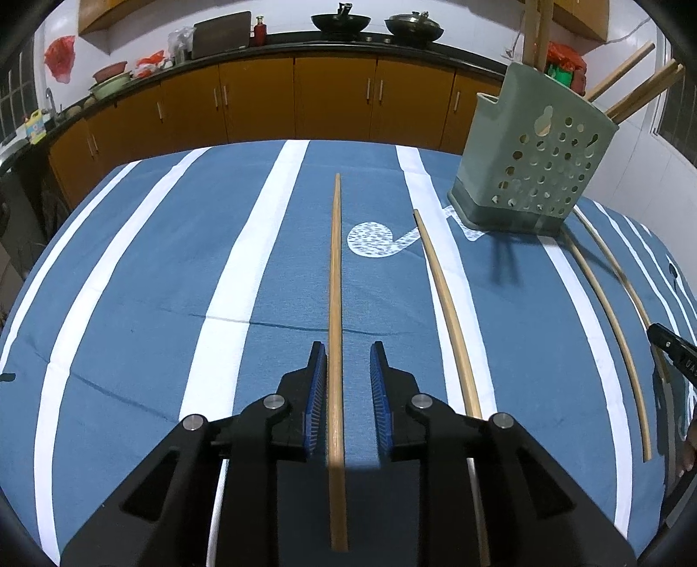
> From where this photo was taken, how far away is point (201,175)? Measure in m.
0.239 metres
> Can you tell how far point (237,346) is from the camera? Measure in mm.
131 millimetres
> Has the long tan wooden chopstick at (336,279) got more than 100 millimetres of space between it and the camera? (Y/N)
Y
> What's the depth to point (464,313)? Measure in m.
0.154 metres
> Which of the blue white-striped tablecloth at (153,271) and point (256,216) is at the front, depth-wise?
The blue white-striped tablecloth at (153,271)
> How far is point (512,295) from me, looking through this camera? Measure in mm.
165 millimetres
